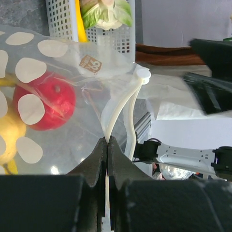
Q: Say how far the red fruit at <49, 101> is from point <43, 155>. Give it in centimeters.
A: Somewhere around 5.1cm.
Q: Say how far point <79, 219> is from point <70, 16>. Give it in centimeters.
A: Somewhere around 35.3cm.
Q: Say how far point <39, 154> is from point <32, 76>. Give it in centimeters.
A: Somewhere around 7.8cm.
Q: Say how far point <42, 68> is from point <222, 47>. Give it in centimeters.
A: Somewhere around 29.0cm.
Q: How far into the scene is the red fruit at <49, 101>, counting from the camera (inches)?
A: Close to 7.2in.
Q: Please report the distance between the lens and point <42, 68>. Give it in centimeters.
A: Roughly 19.0cm.
